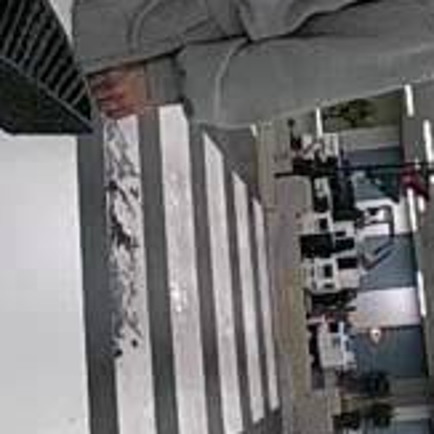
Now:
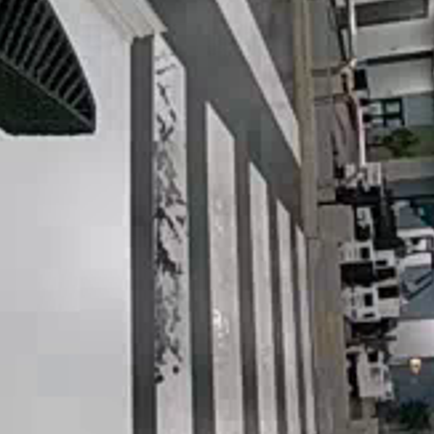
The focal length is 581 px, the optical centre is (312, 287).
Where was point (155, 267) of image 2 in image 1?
[109, 241]
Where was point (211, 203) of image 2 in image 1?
[165, 175]
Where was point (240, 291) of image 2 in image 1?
[198, 264]
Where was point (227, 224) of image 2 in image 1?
[183, 197]
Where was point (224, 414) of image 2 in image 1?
[186, 386]
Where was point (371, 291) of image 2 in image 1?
[330, 262]
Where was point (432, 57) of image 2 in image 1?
hidden
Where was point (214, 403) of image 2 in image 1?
[175, 376]
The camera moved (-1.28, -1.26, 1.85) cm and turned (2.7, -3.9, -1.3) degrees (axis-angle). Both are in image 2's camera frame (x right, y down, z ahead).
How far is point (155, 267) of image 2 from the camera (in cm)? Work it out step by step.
Match in image 1: (109, 241)
Lens distortion: small
Corrected for the turn = (109, 241) rotated by (-2.7, 3.9, 1.3) degrees = (154, 265)
Parallax in y = 265 - 267 = -2 px, too small to triangulate
Depth by eye ~ 249.3 cm
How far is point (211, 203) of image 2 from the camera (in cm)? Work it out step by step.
Match in image 1: (165, 175)
Lens distortion: small
Corrected for the turn = (165, 175) rotated by (-2.7, 3.9, 1.3) degrees = (210, 202)
Parallax in x = 210 - 211 = -1 px, too small to triangulate
Depth by eye ~ 331.8 cm
